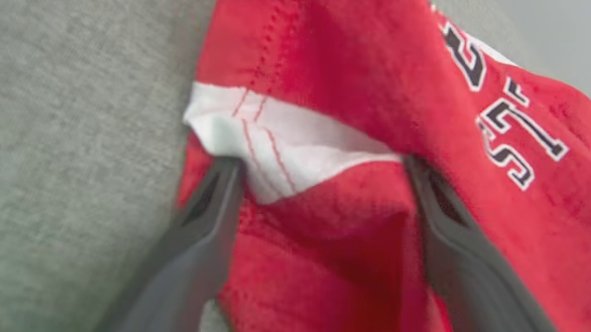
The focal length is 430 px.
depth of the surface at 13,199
3.2 inches
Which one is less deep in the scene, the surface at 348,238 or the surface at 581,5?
the surface at 348,238
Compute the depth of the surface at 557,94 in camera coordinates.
8.7 inches
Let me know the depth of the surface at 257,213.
4.2 inches
